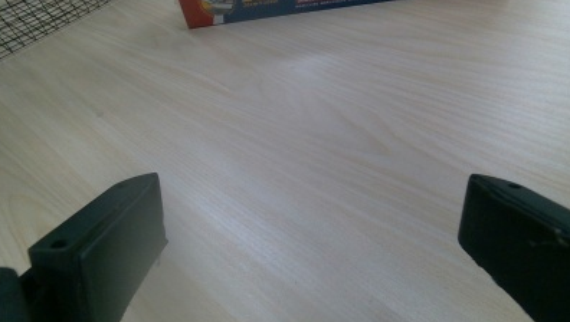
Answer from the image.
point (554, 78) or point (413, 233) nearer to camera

Point (413, 233).

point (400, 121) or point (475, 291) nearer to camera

Point (475, 291).

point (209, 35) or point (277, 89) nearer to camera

Point (277, 89).

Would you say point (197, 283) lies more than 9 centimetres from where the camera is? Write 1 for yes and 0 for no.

1

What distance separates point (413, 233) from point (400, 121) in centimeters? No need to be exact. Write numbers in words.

Eight centimetres.

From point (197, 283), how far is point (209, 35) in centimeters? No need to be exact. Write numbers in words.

Twenty-four centimetres.

